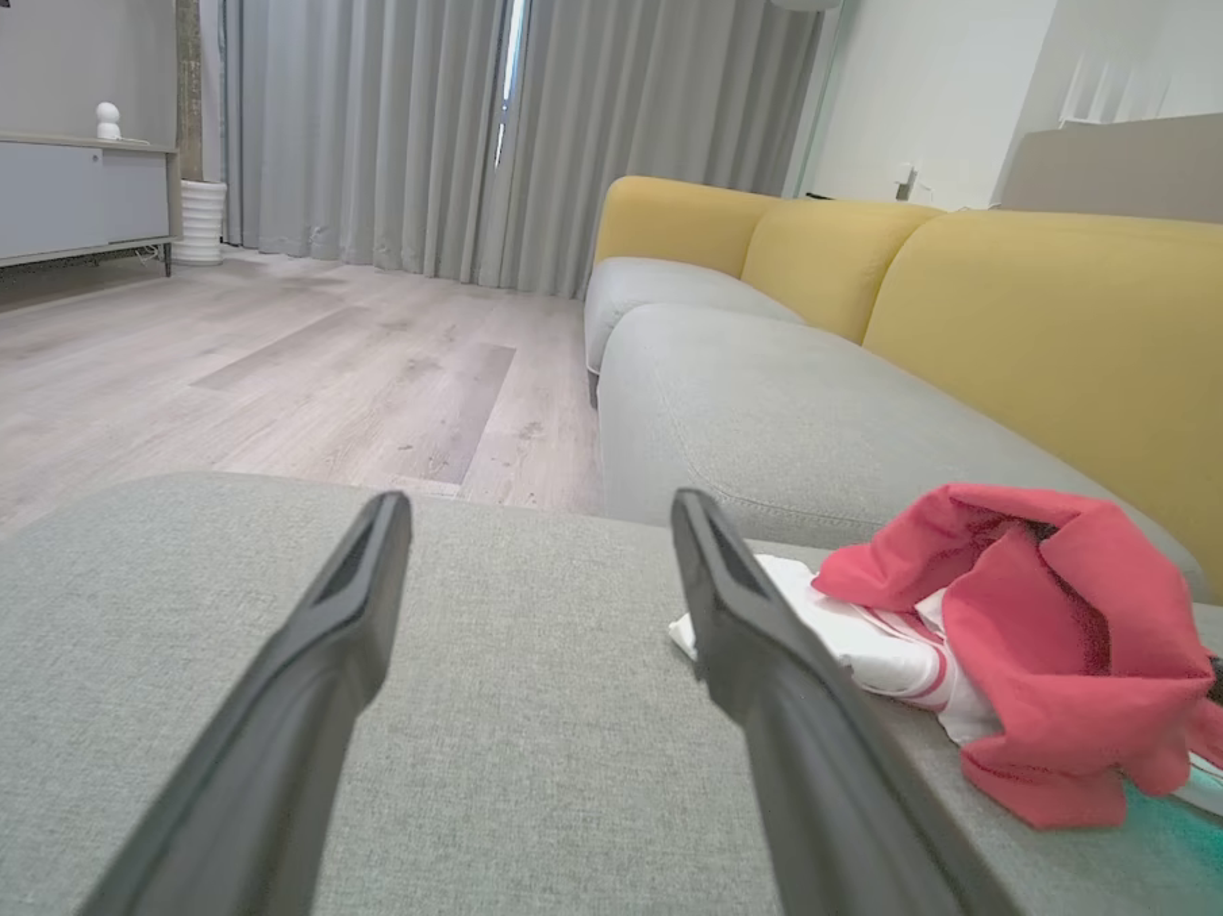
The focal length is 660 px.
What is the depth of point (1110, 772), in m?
0.240
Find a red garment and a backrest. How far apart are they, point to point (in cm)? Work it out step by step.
Red garment: at (1122, 718), depth ~ 21.4 cm
Backrest: at (1176, 346), depth ~ 76.6 cm
Difference across the image ~ 61.7 cm
Depth difference = 76.6 - 21.4 = 55.2 cm
Total distance = sqrt(difference across the image**2 + depth difference**2) = sqrt(61.7**2 + 55.2**2) = 82.8 cm
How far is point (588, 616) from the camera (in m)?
0.327
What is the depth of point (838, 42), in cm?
285.2
